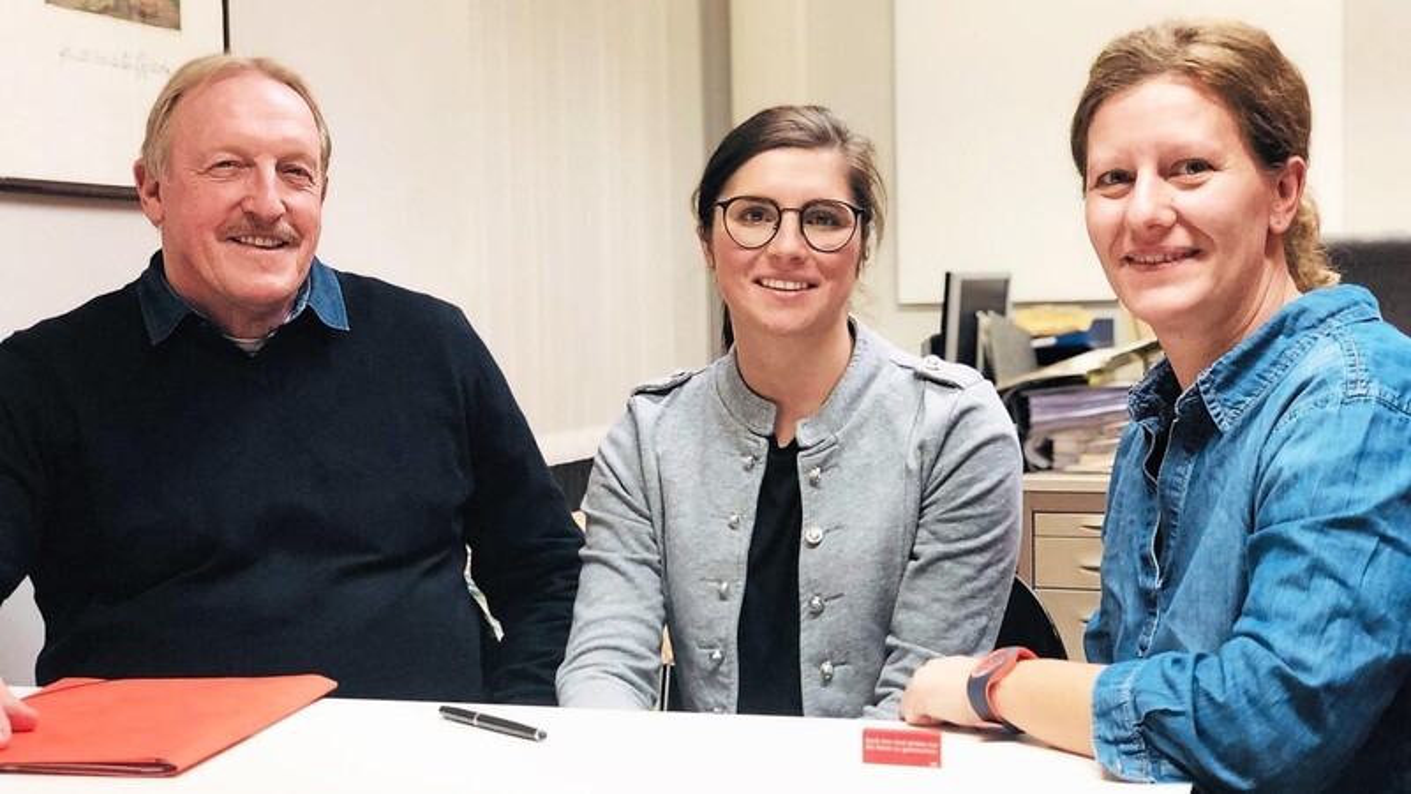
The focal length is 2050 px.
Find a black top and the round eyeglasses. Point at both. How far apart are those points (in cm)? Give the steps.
Black top: pixel (771, 597), depth: about 205.1 cm
Round eyeglasses: pixel (812, 221), depth: about 206.5 cm
Offset in the image plane: about 37.9 cm
Depth offset = 206.5 - 205.1 = 1.4 cm
Distance = sqrt(offset in the image plane^2 + depth offset^2) = sqrt(37.9^2 + 1.4^2) = 37.9 cm
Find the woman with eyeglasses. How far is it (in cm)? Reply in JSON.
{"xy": [796, 471], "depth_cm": 206.1}
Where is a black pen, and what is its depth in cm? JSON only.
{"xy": [492, 724], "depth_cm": 169.4}
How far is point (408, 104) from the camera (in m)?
2.956
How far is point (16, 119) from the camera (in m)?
2.267
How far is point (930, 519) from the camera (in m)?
2.001
